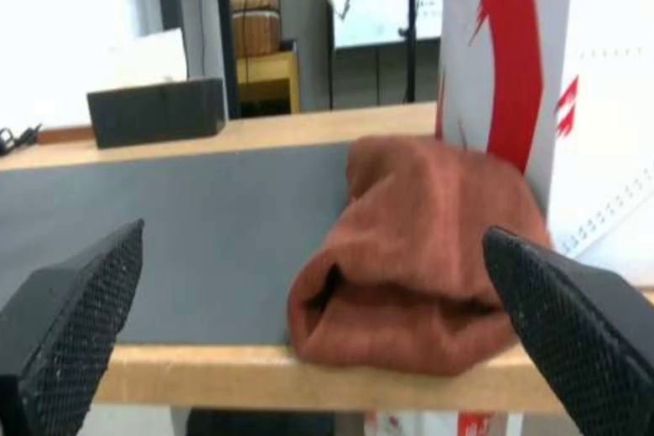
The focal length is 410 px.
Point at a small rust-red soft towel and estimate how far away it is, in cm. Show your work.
Position in the image: (394, 293)
Opposite edges: (382, 367), (463, 150)
Span in pixels = √((463 − 382)² + (367 − 150)²) = 232 px
Actual span ≈ 12.0 cm
Distance from the camera = focal length × actual span / span in pixels = 410 × 12.0 / 232 = 21.2 cm
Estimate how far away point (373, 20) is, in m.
2.324
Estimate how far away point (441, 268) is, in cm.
18.0
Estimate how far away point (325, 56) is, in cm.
266.0
